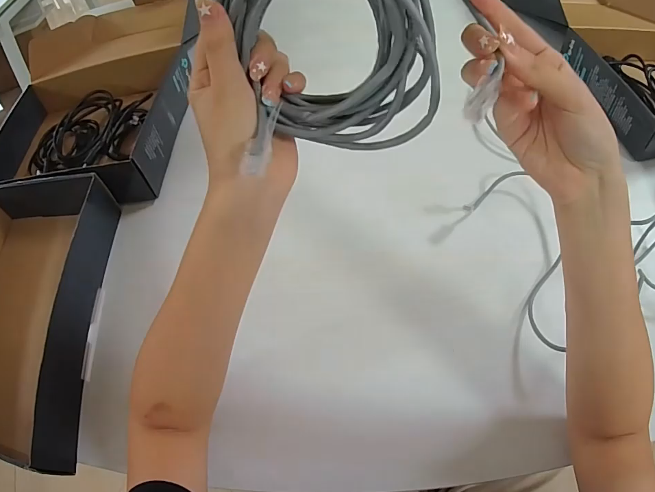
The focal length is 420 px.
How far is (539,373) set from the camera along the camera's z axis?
0.362 meters

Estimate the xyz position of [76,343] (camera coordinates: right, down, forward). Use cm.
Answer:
(-27.9, 10.8, 39.4)

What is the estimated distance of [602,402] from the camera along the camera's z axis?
0.827ft

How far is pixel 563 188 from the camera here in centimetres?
21.4

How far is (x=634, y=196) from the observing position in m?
0.444

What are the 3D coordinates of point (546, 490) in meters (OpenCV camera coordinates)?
(0.268, 0.318, 0.416)

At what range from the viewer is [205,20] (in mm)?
188

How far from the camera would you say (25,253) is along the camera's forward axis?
1.563 feet

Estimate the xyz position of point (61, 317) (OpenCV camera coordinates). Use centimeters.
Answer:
(-28.3, 7.7, 37.6)

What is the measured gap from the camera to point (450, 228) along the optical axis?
44.8 centimetres

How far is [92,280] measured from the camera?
432 millimetres

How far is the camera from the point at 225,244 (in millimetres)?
246
